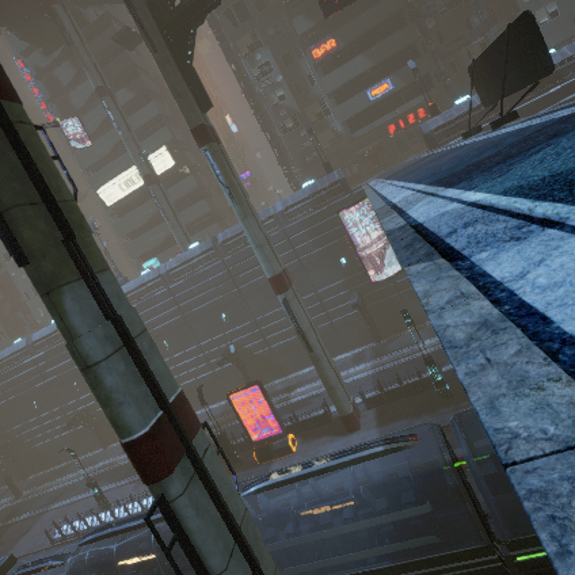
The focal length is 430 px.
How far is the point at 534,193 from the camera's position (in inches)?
154

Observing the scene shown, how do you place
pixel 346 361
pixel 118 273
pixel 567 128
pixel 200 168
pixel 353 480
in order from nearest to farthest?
pixel 567 128 → pixel 353 480 → pixel 346 361 → pixel 118 273 → pixel 200 168

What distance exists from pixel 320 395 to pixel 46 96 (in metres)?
45.7

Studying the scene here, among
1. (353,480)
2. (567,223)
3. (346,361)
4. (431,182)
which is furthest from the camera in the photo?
(346,361)

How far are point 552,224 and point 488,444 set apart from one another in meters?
20.5

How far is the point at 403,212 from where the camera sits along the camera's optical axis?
7.17 m

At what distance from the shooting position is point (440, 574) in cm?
1350

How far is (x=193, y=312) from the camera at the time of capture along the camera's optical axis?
3904 cm

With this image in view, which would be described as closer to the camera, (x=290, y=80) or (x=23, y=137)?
(x=23, y=137)

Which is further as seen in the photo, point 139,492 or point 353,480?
point 139,492

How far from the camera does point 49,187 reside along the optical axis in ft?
30.7

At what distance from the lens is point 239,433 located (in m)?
32.6

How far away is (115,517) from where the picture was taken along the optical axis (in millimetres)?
27628

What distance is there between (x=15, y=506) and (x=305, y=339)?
36639 mm

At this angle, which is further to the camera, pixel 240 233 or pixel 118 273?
pixel 118 273

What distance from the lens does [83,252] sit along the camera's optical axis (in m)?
9.61

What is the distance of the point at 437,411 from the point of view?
24.0m

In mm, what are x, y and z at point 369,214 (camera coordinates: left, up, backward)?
(-6207, 5710, -34772)

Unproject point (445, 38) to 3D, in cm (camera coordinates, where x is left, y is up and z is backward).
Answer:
(-1454, 2340, -4221)

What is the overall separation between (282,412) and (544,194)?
30573mm

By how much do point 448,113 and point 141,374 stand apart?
3150 centimetres

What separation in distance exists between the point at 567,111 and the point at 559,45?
41.4 meters

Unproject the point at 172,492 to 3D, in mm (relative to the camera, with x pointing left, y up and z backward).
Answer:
(2521, -4441, -9236)
